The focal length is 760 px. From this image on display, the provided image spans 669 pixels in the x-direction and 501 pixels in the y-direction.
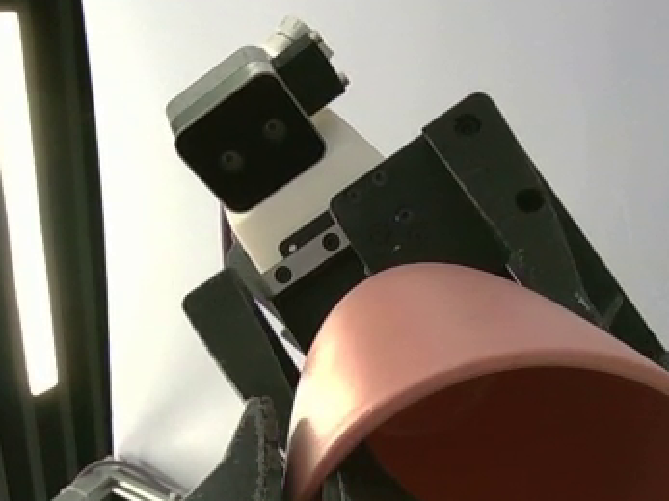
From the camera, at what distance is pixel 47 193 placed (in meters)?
2.49

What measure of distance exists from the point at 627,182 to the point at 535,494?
49.3 cm

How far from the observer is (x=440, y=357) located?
102 millimetres

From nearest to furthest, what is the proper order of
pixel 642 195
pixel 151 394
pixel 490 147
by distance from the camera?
pixel 490 147 < pixel 642 195 < pixel 151 394

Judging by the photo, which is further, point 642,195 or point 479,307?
point 642,195

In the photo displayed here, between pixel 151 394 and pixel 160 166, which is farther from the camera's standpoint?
pixel 151 394

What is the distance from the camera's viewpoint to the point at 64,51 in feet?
7.87

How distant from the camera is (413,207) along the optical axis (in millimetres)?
244

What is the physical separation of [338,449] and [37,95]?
2479 millimetres

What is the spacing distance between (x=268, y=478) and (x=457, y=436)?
9.1 cm

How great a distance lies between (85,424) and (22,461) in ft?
1.06

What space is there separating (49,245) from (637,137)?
90.66 inches

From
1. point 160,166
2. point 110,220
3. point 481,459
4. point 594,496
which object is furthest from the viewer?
point 110,220

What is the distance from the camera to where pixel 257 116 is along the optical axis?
0.25 metres

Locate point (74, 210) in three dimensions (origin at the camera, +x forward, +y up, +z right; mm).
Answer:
(2619, 135, -905)

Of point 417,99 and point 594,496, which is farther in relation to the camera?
point 417,99

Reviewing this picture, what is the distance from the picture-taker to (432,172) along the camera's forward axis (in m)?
0.24

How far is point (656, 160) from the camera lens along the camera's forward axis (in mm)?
586

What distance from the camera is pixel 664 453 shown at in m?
0.13

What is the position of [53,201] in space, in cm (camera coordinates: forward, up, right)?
(252.2, 16.2, -94.2)

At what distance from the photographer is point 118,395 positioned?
103.2 centimetres

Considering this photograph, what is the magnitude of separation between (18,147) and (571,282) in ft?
7.62

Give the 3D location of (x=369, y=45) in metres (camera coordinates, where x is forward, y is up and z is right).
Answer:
(0.668, 0.175, 0.029)
